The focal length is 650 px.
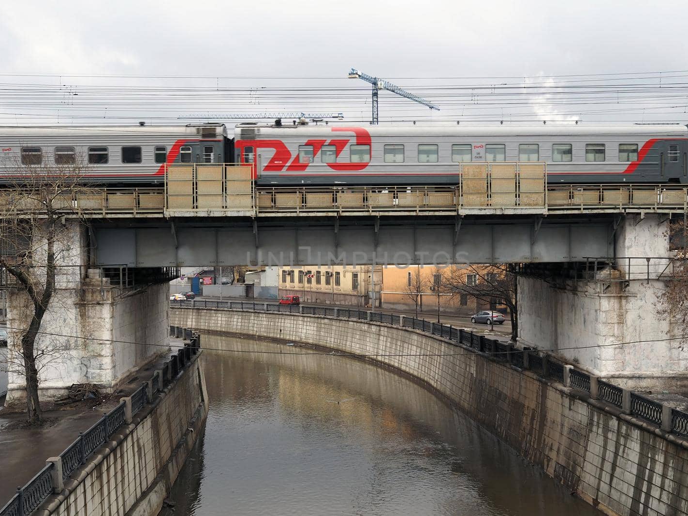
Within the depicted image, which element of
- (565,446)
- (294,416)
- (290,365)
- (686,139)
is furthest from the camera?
(290,365)

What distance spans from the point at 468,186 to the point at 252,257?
8941 millimetres

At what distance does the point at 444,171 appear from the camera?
28514mm

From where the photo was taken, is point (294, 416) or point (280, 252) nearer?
point (280, 252)

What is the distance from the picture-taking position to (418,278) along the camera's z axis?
197 ft

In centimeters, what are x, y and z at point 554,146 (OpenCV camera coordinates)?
(935, -495, 2865)

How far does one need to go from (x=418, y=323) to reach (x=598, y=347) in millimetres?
21748

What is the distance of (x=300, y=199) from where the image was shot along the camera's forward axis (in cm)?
2501

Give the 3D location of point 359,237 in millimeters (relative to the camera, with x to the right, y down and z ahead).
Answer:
(629, -824, 26290)

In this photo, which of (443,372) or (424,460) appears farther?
(443,372)

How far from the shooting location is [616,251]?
2601cm

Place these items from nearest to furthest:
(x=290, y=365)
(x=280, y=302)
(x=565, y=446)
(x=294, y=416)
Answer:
1. (x=565, y=446)
2. (x=294, y=416)
3. (x=290, y=365)
4. (x=280, y=302)

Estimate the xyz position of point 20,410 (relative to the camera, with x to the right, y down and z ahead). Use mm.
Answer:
(-11401, 5370, 23081)

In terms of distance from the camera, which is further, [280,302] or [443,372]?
[280,302]

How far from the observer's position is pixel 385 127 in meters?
28.6

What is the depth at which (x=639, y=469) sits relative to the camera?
19334mm

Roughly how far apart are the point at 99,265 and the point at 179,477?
9.04m

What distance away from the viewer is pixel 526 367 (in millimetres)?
28477

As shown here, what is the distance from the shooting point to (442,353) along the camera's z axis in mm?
40172

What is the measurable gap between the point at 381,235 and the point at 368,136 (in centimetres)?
497

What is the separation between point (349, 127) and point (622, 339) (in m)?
14.2

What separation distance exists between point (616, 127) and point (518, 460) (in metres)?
15.2

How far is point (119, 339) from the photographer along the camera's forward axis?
2615 cm
